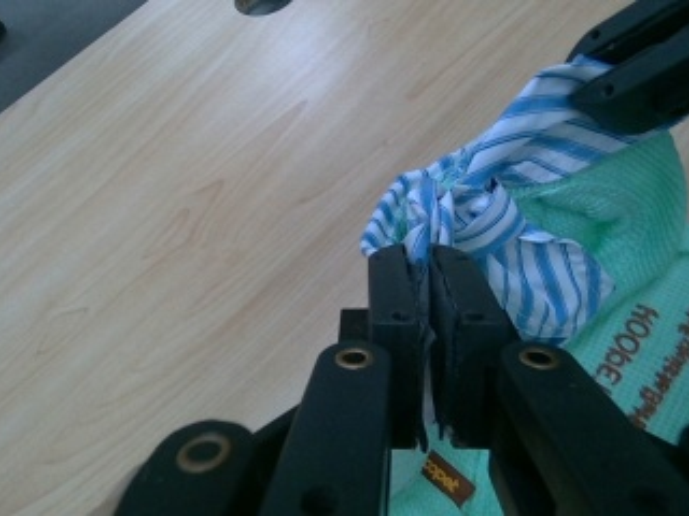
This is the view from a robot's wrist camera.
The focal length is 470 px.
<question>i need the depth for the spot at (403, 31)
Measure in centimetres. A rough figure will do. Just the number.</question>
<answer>30</answer>
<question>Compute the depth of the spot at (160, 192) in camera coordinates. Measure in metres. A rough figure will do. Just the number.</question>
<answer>0.28</answer>
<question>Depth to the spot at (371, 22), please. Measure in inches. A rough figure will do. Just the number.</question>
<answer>12</answer>
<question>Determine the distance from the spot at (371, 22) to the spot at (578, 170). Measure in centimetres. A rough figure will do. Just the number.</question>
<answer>22</answer>
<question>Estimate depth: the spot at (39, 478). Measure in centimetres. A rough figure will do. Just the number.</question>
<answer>21</answer>
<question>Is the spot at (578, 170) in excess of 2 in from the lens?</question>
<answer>yes</answer>
